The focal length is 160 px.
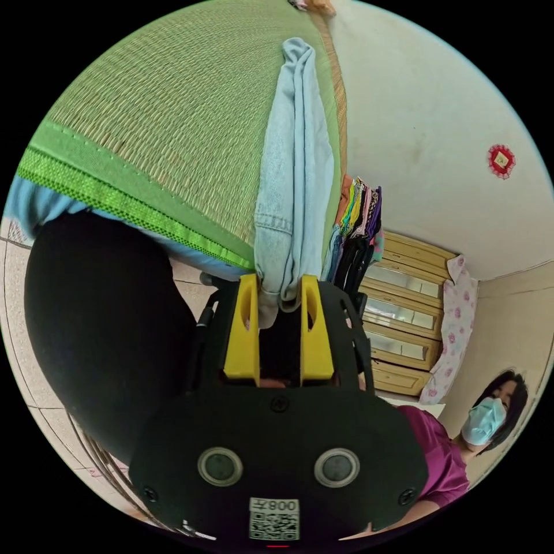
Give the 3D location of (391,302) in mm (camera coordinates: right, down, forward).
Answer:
(1995, 361, 2497)

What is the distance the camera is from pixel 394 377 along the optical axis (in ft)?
7.511

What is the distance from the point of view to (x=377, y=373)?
2405 mm

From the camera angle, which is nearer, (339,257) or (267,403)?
(267,403)

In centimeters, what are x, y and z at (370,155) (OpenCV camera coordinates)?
(95.5, -133.8, 124.9)

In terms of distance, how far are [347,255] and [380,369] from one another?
248.3 centimetres

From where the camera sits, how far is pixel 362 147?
46.70 inches

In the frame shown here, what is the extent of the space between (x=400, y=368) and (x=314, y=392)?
3.519 meters

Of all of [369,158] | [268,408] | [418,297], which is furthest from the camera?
[418,297]

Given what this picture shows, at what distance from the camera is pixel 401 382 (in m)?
2.216

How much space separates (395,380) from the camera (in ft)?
7.455

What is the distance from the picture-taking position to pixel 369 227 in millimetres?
1369

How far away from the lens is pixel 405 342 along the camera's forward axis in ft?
7.764

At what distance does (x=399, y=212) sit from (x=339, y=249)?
163.4 cm

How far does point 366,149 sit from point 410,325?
2880 millimetres

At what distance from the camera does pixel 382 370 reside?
238.7cm

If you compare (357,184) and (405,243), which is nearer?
(357,184)

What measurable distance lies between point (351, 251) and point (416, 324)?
7.930 ft

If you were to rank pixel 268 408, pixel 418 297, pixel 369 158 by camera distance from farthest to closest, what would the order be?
pixel 418 297 → pixel 369 158 → pixel 268 408

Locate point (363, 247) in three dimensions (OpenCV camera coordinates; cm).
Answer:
(71.2, -29.2, 125.6)

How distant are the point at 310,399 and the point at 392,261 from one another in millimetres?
3181

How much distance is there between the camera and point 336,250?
1.352m

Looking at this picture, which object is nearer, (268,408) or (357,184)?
(268,408)
